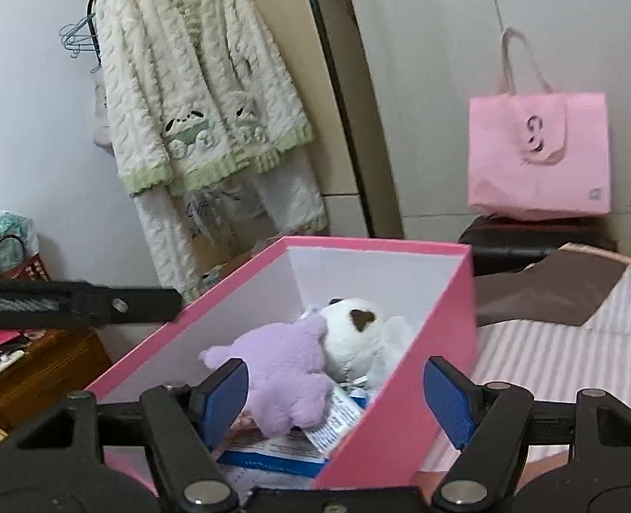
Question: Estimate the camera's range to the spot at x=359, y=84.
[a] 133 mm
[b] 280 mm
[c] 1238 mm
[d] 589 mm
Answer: c

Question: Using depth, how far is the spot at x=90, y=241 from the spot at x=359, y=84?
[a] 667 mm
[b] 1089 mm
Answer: b

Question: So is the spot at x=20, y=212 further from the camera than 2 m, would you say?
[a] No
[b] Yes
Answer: a

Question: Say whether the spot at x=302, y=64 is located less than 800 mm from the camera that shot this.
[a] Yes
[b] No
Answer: b

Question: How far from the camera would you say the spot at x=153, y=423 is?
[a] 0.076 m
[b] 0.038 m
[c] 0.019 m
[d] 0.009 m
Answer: a

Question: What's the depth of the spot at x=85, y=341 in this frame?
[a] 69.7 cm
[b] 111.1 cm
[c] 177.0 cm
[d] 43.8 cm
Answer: b

